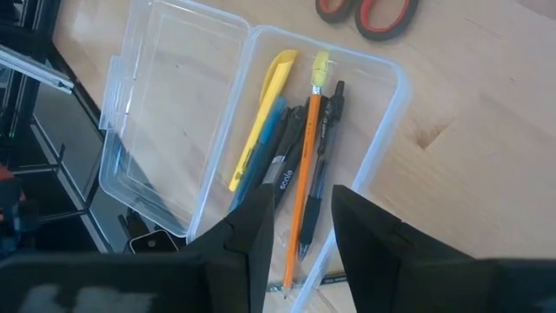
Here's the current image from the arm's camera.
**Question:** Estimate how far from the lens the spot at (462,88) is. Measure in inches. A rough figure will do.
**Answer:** 7

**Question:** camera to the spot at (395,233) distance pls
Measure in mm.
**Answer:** 68

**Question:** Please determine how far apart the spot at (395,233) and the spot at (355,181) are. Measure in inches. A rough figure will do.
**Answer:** 6

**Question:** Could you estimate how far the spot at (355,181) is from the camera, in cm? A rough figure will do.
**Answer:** 21

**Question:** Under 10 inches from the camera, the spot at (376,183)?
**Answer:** Yep

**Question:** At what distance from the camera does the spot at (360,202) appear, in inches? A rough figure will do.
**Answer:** 4

